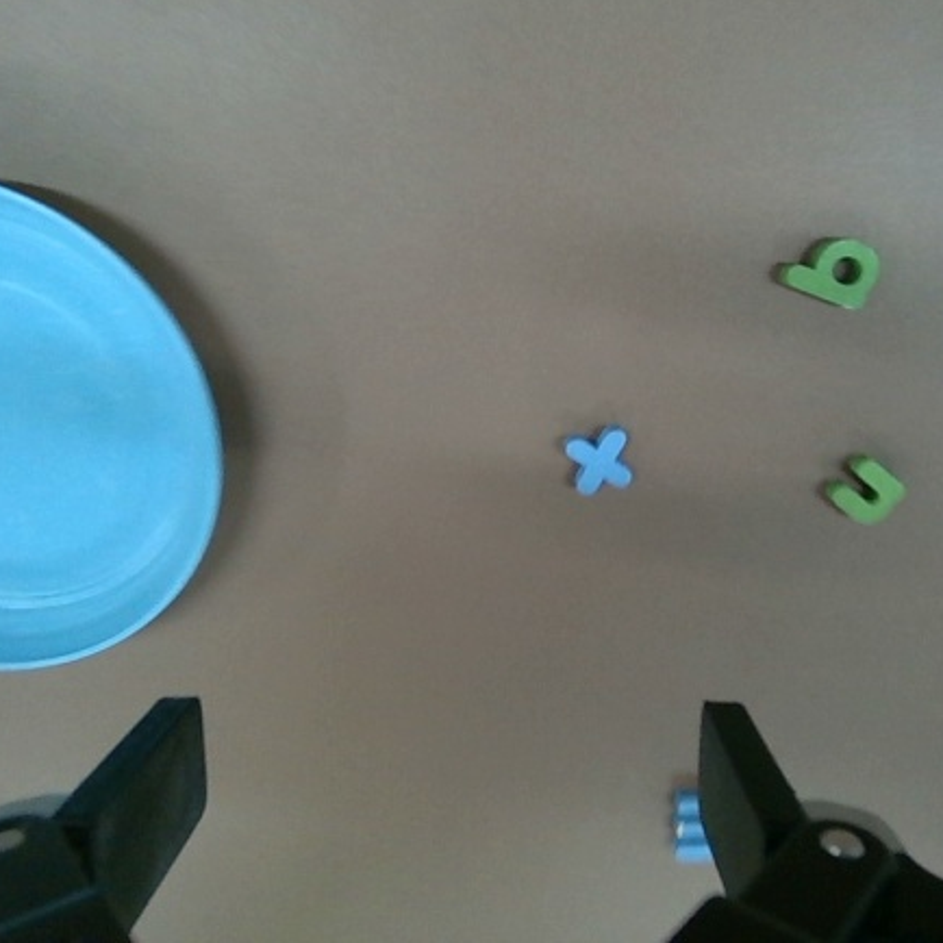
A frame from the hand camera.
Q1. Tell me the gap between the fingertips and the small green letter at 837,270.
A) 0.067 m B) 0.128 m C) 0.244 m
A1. C)

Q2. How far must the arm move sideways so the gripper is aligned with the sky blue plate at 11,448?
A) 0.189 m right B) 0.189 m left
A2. B)

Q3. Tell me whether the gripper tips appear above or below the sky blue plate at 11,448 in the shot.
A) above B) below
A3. B)

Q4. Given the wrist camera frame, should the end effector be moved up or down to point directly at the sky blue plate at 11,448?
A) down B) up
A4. B)

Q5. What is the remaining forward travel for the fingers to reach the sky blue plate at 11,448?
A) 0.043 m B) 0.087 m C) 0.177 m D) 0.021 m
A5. C)

